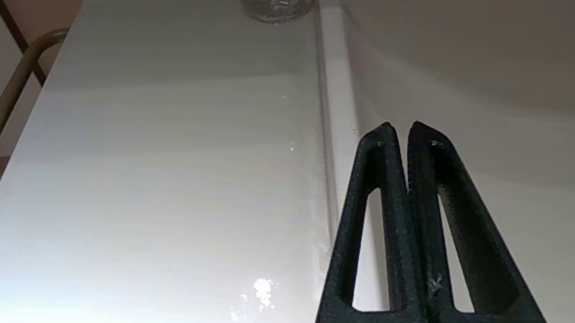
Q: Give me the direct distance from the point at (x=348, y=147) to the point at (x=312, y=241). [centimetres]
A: 6.7 cm
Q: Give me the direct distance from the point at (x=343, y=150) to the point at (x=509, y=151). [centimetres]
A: 20.0 cm
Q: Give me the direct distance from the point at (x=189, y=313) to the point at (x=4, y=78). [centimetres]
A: 43.5 cm
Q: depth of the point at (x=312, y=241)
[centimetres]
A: 32.5 cm
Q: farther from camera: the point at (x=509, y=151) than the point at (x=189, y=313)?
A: yes
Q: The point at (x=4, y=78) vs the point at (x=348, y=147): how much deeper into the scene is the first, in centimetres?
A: 32.9 cm
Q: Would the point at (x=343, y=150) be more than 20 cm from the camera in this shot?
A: yes
